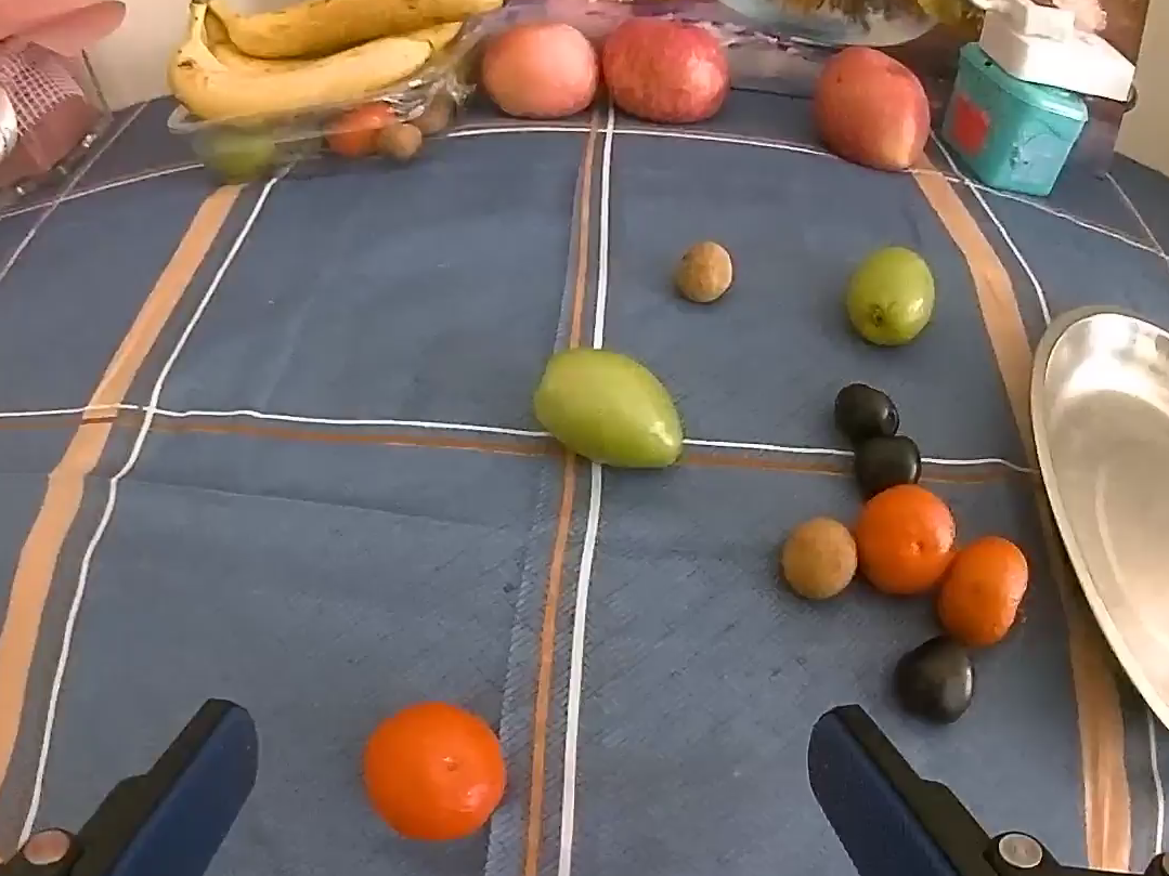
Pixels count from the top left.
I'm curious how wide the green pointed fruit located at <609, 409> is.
50mm or so.
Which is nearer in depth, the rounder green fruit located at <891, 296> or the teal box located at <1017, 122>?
The nearer one is the rounder green fruit.
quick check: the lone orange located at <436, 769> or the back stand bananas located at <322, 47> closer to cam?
The lone orange, I think.
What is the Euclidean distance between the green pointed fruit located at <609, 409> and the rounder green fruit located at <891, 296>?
It comes to 134mm.
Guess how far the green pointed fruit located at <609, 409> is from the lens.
Roughly 212mm.
